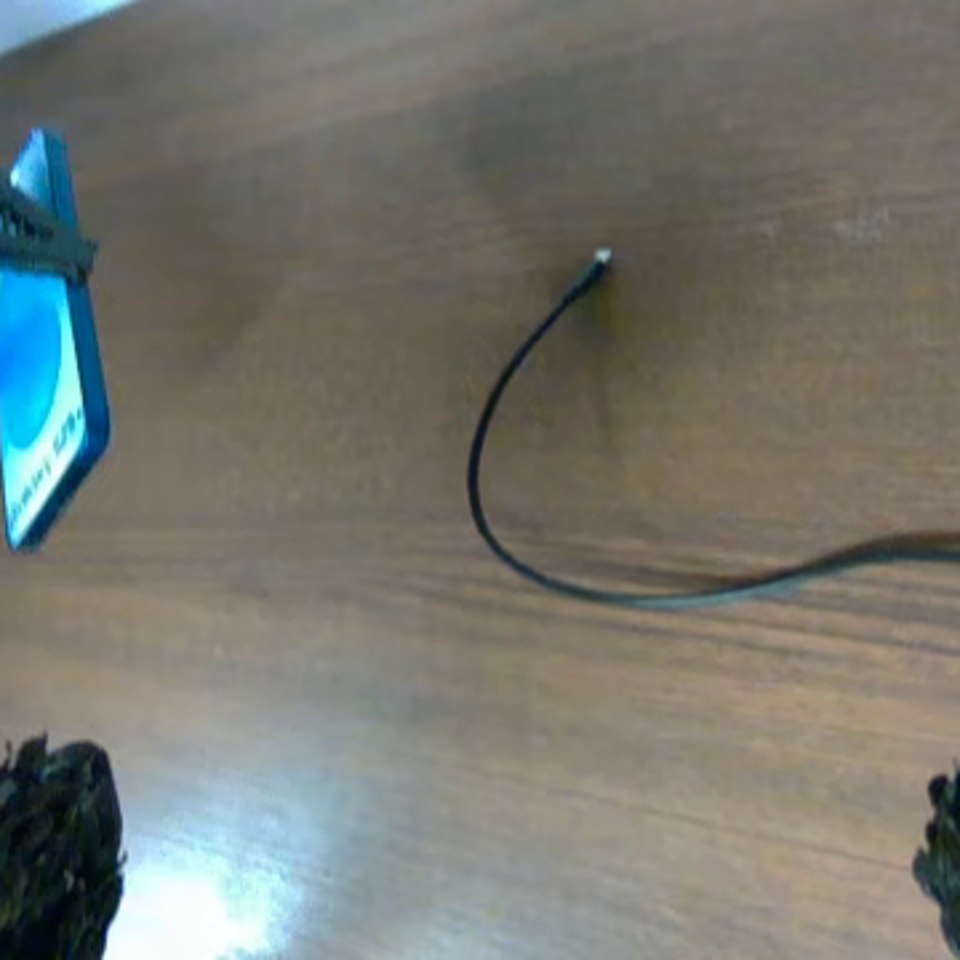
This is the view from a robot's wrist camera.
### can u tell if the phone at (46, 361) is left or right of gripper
It's left for the phone at (46, 361).

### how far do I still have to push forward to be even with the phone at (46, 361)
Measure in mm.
217 millimetres in the pointing direction.

